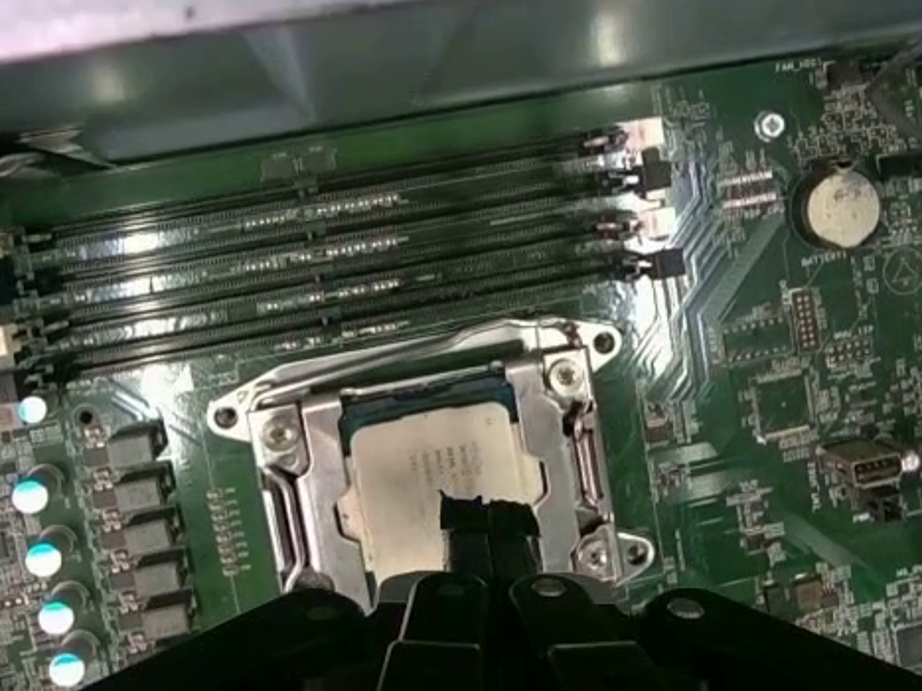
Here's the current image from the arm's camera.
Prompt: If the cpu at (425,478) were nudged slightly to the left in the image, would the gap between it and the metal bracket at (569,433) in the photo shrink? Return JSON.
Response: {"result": "no"}

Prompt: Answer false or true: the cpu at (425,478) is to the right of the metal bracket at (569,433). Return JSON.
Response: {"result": "false"}

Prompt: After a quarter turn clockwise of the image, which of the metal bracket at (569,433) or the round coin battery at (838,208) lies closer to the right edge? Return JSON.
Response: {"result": "the round coin battery"}

